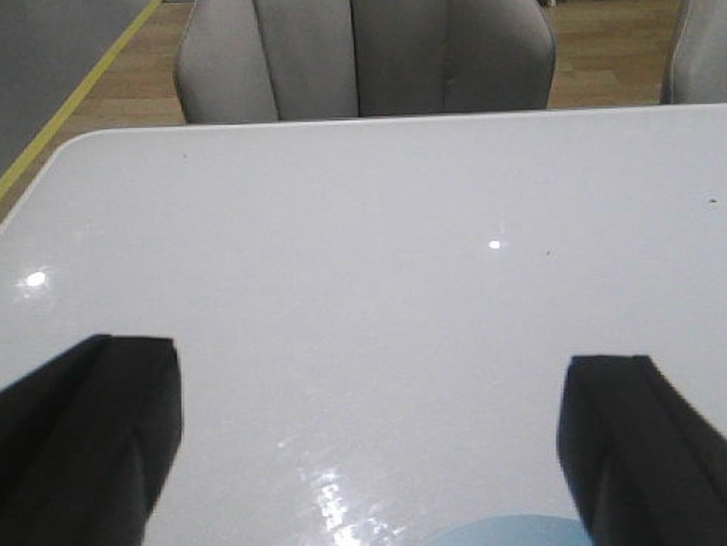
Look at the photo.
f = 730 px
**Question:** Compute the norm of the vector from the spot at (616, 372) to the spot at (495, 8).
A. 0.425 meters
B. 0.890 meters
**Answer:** B

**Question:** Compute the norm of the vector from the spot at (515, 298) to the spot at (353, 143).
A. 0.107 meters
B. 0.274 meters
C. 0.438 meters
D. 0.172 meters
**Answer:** B

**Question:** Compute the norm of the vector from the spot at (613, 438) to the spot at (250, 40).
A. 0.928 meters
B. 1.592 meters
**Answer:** A

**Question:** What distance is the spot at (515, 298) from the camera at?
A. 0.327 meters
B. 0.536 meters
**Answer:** B

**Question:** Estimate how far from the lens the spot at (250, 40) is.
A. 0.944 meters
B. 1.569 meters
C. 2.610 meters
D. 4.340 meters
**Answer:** A

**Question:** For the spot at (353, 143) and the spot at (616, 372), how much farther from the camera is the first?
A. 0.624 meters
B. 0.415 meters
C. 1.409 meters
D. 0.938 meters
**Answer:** A

